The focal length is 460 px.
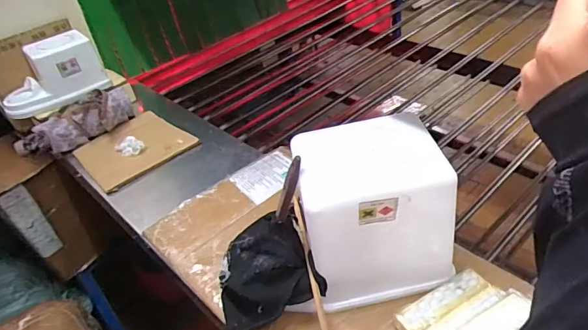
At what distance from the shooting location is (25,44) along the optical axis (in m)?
0.93

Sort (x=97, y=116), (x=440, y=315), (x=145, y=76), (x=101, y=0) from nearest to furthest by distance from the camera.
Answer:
(x=440, y=315) → (x=97, y=116) → (x=101, y=0) → (x=145, y=76)

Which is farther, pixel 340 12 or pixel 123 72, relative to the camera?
pixel 340 12

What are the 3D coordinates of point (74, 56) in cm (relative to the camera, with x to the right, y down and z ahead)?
(-42.0, -20.9, 90.2)

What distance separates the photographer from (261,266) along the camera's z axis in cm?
50.0

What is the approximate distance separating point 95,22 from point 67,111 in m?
0.23

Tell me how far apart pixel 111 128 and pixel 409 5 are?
1126 millimetres

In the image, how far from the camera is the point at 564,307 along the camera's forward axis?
8.20 inches

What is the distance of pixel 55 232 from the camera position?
1074 millimetres

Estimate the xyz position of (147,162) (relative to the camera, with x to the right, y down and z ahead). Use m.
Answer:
(-0.257, -0.004, 0.815)

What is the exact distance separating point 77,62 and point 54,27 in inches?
4.94

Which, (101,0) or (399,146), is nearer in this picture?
(399,146)

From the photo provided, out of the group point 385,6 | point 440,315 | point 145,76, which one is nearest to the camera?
point 440,315

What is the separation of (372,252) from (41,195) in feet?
2.89

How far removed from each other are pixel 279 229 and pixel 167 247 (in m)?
0.21

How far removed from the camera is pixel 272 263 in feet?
1.65

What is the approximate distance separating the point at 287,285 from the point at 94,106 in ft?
1.86

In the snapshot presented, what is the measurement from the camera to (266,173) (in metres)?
0.72

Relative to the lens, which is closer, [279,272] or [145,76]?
[279,272]

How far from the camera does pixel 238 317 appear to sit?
0.53 metres

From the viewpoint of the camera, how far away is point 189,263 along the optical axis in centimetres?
60.9

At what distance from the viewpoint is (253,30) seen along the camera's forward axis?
1316 millimetres

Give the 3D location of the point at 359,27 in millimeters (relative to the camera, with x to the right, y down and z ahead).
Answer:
(260, -543, 1798)
